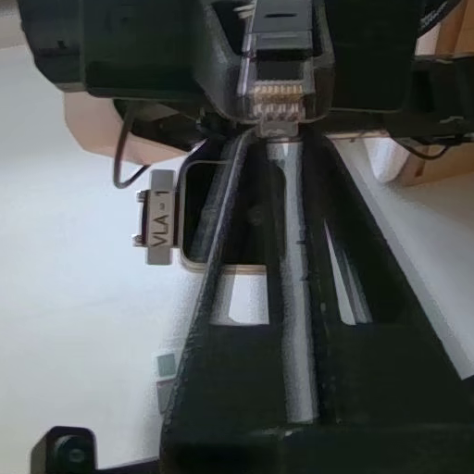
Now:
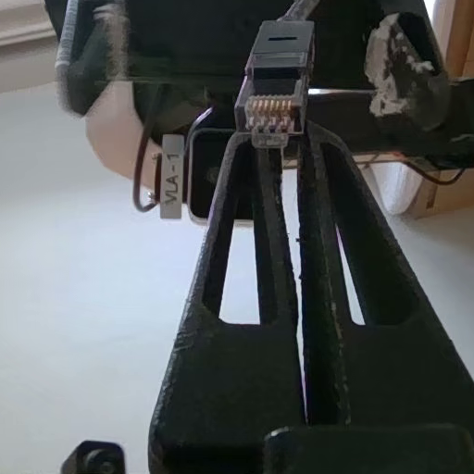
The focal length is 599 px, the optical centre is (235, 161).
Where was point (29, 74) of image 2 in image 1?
[16, 32]
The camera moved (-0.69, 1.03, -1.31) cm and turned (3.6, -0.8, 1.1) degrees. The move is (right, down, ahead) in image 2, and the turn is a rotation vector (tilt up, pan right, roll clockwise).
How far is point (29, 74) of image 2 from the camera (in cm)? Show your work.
In image 1: (16, 32)
Lens distortion: small
Corrected for the turn = (16, 32) rotated by (-3.6, 0.8, -1.1) degrees = (26, 76)
Parallax in x = 26 - 29 = -3 px, too small to triangulate
Depth ≈ 287.7 cm
